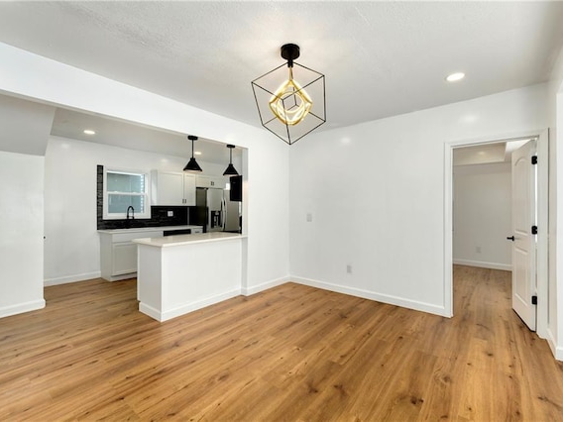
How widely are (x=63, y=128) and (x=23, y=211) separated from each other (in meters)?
1.41

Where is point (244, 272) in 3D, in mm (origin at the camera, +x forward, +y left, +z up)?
(4211, 568, -953)

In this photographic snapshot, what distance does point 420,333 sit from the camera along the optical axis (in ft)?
9.47

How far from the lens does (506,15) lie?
5.82 ft

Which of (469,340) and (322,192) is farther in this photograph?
(322,192)

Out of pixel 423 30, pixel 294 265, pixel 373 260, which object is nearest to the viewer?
pixel 423 30

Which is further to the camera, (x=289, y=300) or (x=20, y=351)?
(x=289, y=300)

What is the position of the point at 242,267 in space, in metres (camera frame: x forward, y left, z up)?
(4.23, 0.60, -0.88)

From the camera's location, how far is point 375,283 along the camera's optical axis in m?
3.91

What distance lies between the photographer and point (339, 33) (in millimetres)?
1961

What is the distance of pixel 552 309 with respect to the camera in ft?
8.34

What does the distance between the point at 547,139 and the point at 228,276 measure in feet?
13.2

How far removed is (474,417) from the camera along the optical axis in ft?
5.65

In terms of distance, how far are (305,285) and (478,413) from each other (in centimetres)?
300

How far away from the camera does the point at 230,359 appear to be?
7.92 feet

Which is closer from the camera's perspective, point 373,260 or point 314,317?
point 314,317

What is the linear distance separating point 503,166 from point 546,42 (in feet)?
15.1

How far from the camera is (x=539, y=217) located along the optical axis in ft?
9.10

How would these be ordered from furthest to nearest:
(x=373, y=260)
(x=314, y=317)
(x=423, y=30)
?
(x=373, y=260) → (x=314, y=317) → (x=423, y=30)

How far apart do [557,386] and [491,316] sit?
1.38 metres

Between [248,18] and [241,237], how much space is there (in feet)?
9.52

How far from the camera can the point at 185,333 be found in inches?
114

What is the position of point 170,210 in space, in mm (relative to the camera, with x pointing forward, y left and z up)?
(6328, 2538, 7)
